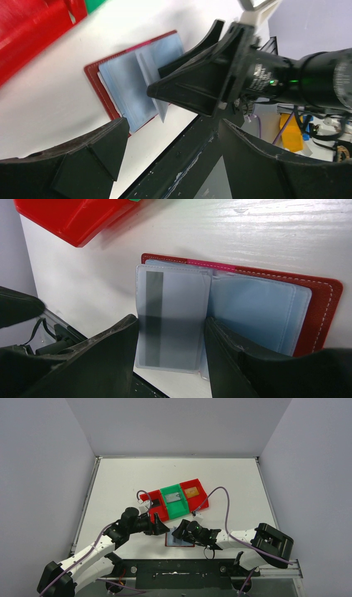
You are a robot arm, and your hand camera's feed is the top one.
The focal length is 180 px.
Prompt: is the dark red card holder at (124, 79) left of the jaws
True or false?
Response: True.

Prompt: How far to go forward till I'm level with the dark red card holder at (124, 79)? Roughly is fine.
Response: Approx. 83 mm.

